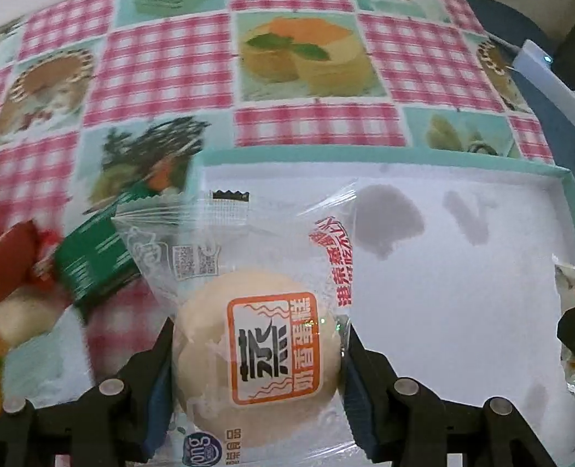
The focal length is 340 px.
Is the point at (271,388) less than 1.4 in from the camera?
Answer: No.
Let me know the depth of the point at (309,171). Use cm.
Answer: About 20 cm.
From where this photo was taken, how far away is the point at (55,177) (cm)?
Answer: Somewhere near 20 cm.
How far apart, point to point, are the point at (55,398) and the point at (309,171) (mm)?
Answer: Around 185 mm, point to point.
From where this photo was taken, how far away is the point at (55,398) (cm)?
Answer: It's 11 cm away.
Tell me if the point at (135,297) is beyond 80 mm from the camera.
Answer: Yes.
